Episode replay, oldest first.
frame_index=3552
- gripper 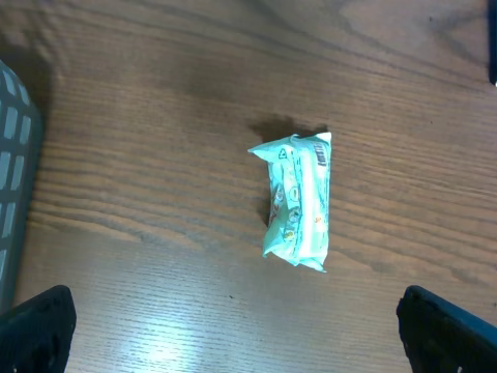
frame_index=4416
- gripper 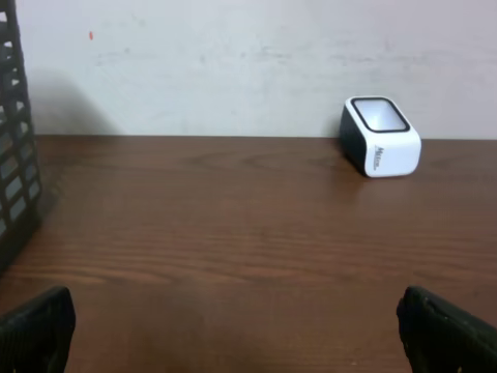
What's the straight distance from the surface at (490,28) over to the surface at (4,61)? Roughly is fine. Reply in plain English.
I'd say 0.67 m.
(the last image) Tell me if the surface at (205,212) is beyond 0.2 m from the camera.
yep
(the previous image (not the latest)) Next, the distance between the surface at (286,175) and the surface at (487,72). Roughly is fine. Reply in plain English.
The distance is about 0.25 m.
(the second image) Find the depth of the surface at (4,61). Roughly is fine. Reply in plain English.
Depth: 0.28 m.
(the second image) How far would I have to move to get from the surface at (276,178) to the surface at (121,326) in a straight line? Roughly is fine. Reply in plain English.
Straight line: 0.30 m.
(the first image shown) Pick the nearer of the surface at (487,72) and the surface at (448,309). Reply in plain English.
The surface at (448,309) is in front.
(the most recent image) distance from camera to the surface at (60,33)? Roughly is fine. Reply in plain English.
Around 0.52 m.
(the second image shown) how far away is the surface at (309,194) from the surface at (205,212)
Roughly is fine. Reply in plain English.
About 0.15 m, straight-line.
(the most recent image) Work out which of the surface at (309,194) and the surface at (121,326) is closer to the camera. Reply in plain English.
The surface at (121,326) is the nearer one.
